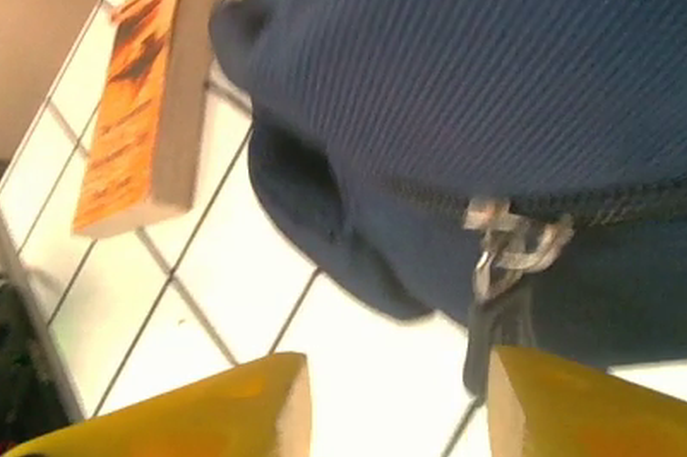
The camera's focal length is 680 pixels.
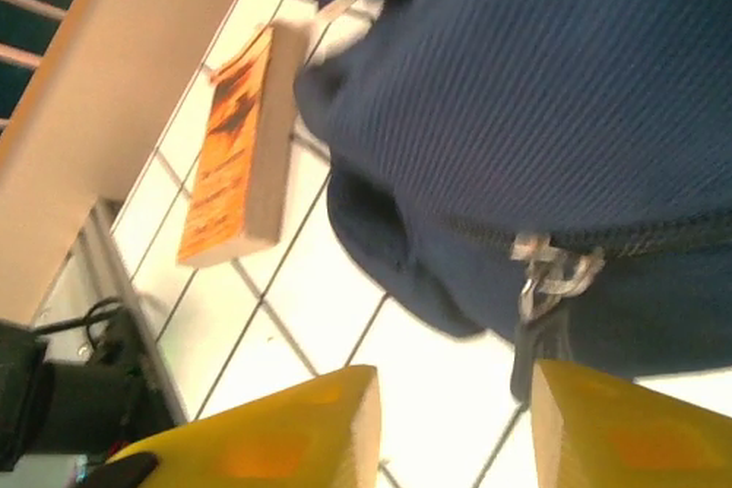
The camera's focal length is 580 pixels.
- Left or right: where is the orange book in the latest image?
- Left.
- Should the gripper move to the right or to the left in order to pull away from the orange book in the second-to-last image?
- Right.
